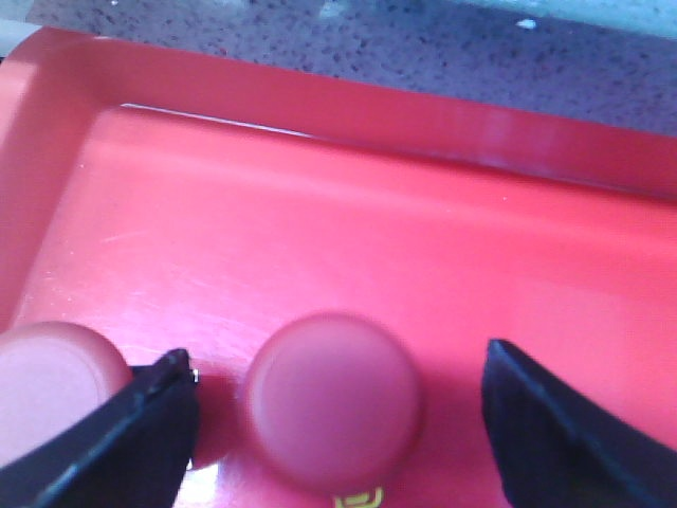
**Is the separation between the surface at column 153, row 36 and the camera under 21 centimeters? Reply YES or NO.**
YES.

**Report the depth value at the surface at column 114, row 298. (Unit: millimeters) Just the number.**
189

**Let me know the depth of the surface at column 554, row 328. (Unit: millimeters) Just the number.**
194

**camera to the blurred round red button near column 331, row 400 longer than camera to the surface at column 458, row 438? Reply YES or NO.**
NO.

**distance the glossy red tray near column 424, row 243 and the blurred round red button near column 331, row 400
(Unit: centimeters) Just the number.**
10.4

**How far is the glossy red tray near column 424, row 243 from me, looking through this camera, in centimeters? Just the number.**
20.2

